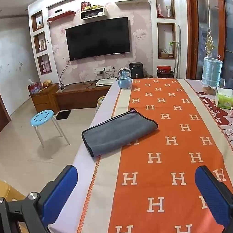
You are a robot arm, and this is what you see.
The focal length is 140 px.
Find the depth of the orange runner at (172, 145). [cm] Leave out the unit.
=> 48.9
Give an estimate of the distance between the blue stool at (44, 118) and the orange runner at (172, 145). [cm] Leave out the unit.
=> 139.7
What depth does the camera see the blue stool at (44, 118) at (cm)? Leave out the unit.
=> 143.7
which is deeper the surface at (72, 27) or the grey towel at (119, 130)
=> surface at (72, 27)
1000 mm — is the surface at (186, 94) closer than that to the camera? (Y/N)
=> Y
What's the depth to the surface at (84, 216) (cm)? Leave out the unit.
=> 30.9
